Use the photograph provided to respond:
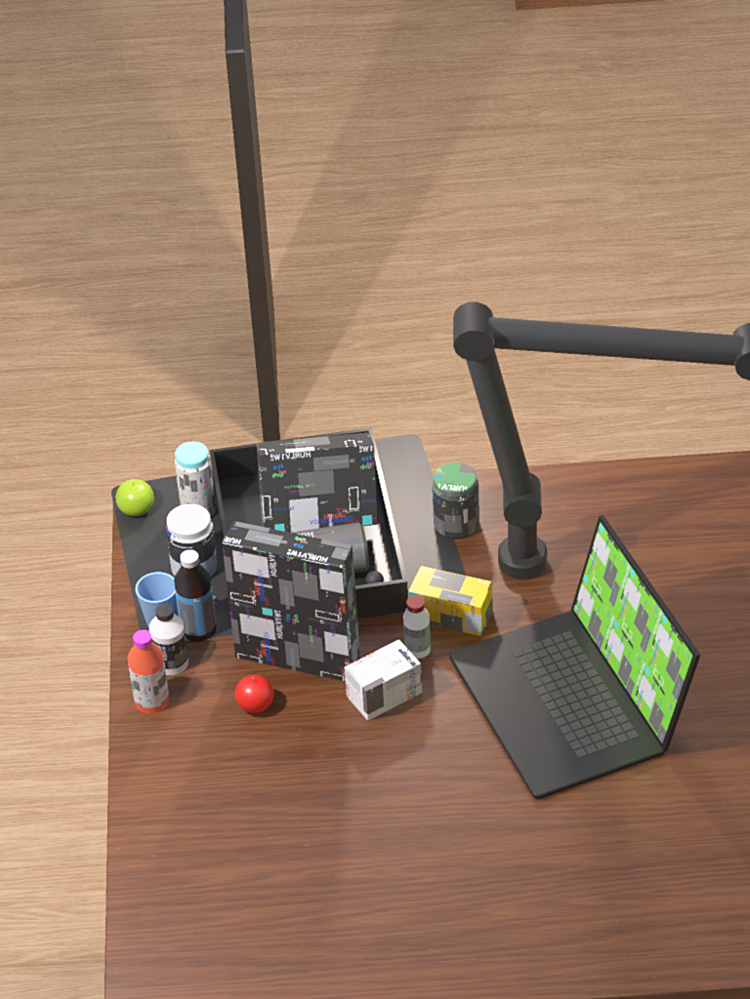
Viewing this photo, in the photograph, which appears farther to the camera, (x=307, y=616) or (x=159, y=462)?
(x=159, y=462)

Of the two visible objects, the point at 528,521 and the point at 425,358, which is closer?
the point at 528,521

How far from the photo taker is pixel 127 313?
21.564 ft

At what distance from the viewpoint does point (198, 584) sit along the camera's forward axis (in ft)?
15.35

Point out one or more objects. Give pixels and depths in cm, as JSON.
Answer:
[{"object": "jar", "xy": [455, 499], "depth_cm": 484.9}]

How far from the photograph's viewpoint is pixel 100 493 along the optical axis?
6.13 m

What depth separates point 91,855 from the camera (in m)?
5.40

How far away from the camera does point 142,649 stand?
456.6 cm

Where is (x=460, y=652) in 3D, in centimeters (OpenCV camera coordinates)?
(14.6, 26.2, 470.7)

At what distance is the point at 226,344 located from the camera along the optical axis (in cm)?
647.6

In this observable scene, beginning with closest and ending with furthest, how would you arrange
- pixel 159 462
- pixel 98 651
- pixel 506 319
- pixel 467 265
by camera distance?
pixel 506 319 → pixel 98 651 → pixel 159 462 → pixel 467 265

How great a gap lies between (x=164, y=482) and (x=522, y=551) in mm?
701

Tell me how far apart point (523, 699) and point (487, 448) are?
1.62m

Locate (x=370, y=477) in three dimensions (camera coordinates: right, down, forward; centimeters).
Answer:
(-0.8, -3.9, 483.6)

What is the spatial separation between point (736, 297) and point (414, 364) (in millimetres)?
793

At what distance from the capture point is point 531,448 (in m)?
6.18

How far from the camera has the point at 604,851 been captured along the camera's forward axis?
4401 mm

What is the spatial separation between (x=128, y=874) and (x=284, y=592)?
536 mm
